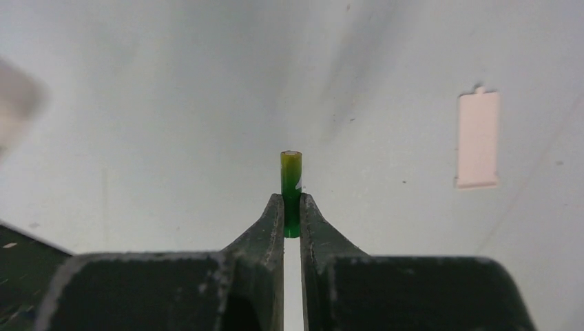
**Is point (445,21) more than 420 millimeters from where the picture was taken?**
No.

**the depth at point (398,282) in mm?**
That's 32 millimeters.

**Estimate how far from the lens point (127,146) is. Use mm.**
Looks like 198 millimeters.

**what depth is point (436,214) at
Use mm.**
204 millimeters, roughly.

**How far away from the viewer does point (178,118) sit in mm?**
Roughly 193 millimeters.

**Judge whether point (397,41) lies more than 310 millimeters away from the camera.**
No.

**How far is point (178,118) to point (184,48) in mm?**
About 44 millimeters.

